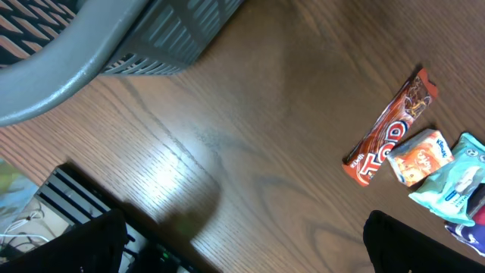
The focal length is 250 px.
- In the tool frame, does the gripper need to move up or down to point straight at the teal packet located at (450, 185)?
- down
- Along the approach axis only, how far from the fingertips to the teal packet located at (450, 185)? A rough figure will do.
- around 20cm
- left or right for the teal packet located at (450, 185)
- right
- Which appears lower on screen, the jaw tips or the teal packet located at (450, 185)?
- the jaw tips
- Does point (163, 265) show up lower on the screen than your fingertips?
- yes
